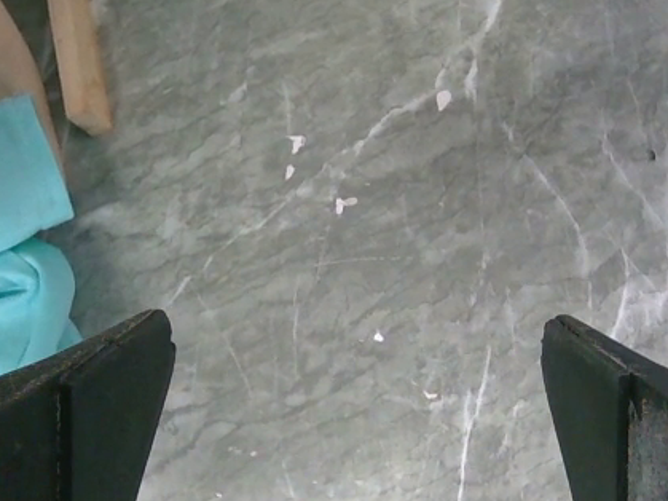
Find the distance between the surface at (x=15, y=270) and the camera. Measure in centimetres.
About 29.2 cm.
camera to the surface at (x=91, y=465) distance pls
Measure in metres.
About 0.109 m.
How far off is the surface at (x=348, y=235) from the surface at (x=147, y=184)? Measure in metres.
About 0.111 m.
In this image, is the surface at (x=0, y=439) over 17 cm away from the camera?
No.
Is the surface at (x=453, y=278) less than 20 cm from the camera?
No.
